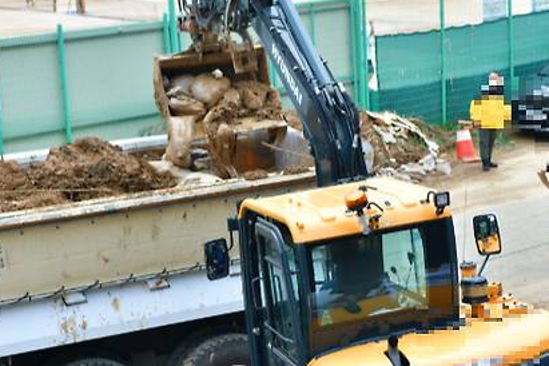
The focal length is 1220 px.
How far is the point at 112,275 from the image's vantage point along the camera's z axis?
31.4 feet

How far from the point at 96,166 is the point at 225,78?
6.34 feet

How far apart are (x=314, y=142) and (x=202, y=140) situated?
353 centimetres

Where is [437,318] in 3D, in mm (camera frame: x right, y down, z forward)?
(979, 815, 7353)

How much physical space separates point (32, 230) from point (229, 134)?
3169 millimetres

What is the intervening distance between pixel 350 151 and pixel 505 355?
2.24 m

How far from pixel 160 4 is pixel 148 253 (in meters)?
38.4

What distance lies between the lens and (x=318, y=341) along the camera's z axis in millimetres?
7169

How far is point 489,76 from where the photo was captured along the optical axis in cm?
2160

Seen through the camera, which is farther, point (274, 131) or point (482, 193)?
point (482, 193)

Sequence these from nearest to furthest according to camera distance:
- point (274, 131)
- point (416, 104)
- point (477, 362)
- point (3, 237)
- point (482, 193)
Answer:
point (477, 362), point (3, 237), point (274, 131), point (482, 193), point (416, 104)

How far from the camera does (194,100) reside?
12.5 meters

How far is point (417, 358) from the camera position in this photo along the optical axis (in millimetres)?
6931

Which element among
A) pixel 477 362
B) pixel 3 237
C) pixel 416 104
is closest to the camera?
pixel 477 362

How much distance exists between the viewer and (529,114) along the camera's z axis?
866 inches

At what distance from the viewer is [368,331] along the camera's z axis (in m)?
7.26

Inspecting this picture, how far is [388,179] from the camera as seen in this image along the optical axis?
8111mm

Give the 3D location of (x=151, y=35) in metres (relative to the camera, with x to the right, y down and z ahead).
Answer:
(-1.97, -2.37, 19.66)

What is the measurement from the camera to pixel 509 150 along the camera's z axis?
20593 millimetres

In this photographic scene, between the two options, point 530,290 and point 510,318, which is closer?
point 510,318

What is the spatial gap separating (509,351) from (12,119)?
42.7 ft

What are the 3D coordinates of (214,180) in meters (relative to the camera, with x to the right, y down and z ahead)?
(-0.54, -0.02, 10.94)

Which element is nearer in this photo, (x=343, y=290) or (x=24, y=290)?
(x=343, y=290)
